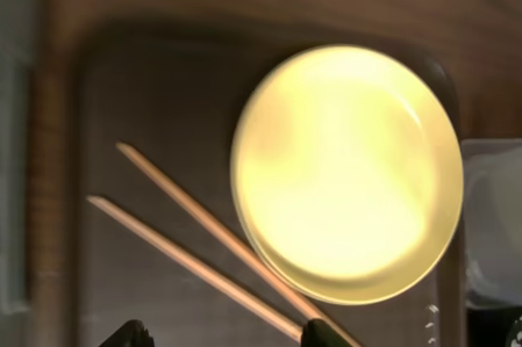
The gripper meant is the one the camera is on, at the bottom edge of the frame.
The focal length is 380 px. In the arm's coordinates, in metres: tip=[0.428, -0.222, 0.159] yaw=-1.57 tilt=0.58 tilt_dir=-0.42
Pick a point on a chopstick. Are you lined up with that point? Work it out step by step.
Chopstick: pixel (213, 225)
Spot straight below the gripper: (155, 272)
Offset right in the image: about 0.038 m
Offset up in the image: about 0.031 m
Image right, in the arm's axes = (cos(yaw), sin(yaw)) = (cos(-1.57), sin(-1.57)) = (0.001, -1.000)
Image up, in the arm's axes = (-sin(yaw), cos(yaw)) = (1.000, 0.001)
Move = offset right * image right + offset up * image up = 0.038 * (0.001, -1.000) + 0.031 * (1.000, 0.001) = (0.031, -0.038) m
Target = tip + move = (0.428, -0.222) + (0.031, -0.038) = (0.459, -0.260) m
Distance to move = sqrt(0.031^2 + (-0.038)^2) = 0.049 m
Lined up (within 0.02 m)? 0.049 >= 0.02, so no
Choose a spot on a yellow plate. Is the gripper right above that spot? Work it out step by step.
Yellow plate: pixel (348, 164)
Spot straight below the gripper: (155, 272)
Offset right in the image: about 0.141 m
Offset up in the image: about 0.080 m
Image right, in the arm's axes = (cos(yaw), sin(yaw)) = (cos(-1.57), sin(-1.57)) = (0.001, -1.000)
Image up, in the arm's axes = (-sin(yaw), cos(yaw)) = (1.000, 0.001)
Move = offset right * image right + offset up * image up = 0.141 * (0.001, -1.000) + 0.080 * (1.000, 0.001) = (0.080, -0.141) m
Target = tip + move = (0.428, -0.222) + (0.080, -0.141) = (0.508, -0.363) m
Distance to move = sqrt(0.080^2 + (-0.141)^2) = 0.162 m
Lined up (within 0.02 m)? 0.162 >= 0.02, so no
